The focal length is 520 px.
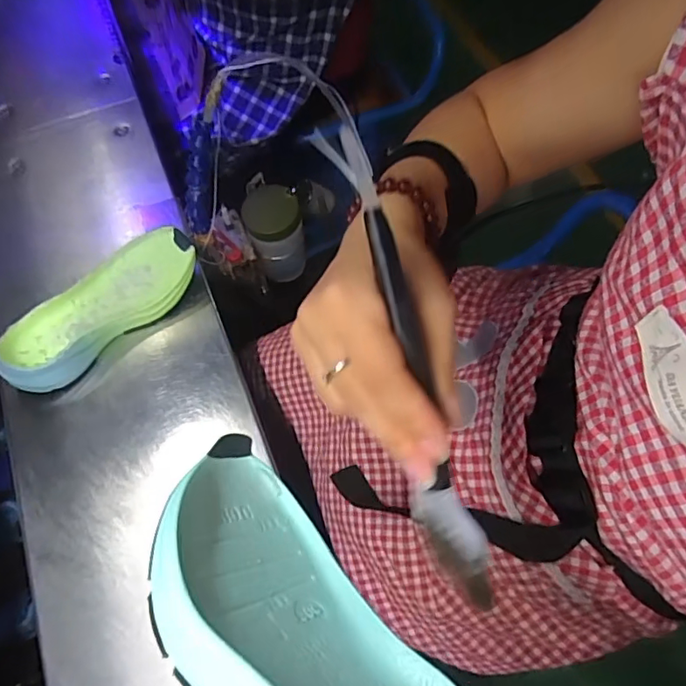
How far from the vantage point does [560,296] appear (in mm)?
409

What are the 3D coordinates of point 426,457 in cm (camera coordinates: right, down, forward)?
(3.4, 4.6, 21.1)

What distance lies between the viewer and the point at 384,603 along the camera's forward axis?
1.701 feet

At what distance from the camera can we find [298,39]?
0.809 meters

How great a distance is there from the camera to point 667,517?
0.817 ft

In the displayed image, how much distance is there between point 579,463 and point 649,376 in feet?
0.410

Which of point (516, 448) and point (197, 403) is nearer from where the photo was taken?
point (516, 448)

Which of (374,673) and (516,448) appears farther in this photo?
(516,448)

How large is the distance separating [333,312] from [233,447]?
0.099 m

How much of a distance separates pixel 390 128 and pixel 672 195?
0.902 metres

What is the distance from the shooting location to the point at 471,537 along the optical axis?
220 millimetres

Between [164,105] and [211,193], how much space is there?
48.9cm

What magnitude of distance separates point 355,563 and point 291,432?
0.552ft

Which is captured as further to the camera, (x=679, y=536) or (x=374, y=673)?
(x=679, y=536)

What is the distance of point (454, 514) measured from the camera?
0.226m

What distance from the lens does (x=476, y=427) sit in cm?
40.5

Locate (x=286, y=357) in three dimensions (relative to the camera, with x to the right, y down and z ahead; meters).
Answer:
(-0.067, 0.017, 0.616)

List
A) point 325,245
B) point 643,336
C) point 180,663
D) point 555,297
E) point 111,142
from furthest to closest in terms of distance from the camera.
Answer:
point 325,245
point 111,142
point 555,297
point 643,336
point 180,663

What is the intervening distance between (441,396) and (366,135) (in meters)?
0.914

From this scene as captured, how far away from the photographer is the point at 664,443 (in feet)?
0.791

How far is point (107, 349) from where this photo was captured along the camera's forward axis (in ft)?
1.857

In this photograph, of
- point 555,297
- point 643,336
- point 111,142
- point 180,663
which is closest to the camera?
point 180,663

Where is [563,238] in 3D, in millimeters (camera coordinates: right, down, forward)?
(285, -136, 677)
